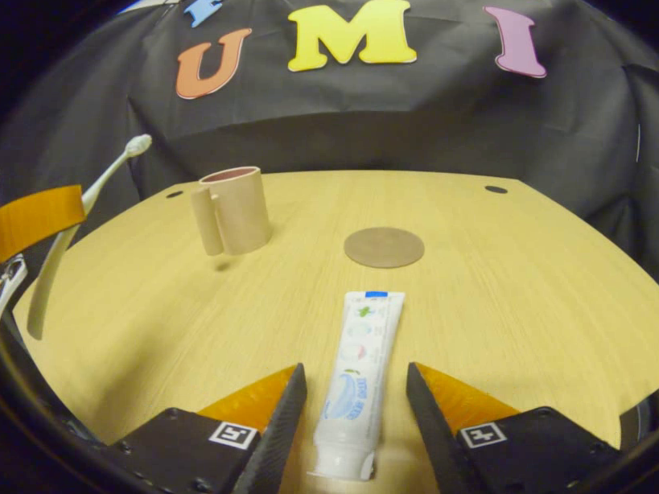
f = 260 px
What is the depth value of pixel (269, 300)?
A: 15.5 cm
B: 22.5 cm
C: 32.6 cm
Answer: B
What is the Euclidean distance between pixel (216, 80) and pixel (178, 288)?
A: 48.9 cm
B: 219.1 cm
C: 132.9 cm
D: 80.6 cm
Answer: D
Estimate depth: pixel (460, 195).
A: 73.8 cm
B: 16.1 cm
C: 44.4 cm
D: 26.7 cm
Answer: C
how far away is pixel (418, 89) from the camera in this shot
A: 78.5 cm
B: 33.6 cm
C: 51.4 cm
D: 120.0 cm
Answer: C
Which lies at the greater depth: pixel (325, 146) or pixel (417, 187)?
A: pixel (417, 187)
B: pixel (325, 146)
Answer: B
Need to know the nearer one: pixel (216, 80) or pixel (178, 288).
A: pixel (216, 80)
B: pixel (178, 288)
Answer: B
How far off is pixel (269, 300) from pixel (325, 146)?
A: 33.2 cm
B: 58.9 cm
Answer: B
